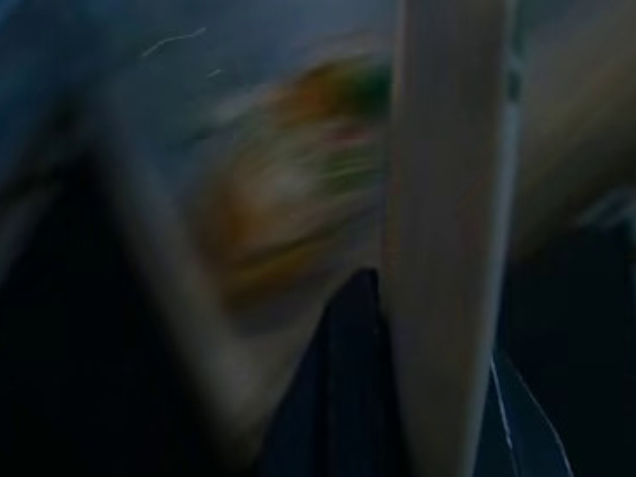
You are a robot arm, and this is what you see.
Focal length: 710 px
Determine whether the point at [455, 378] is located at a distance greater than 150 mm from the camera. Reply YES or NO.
NO
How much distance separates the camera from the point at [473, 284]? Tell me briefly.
Close to 60 mm.
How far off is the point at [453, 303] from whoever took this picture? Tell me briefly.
I'd say 63 mm.
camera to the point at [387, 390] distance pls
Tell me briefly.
About 75 mm.
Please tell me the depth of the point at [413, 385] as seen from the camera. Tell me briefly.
It's 72 mm away.
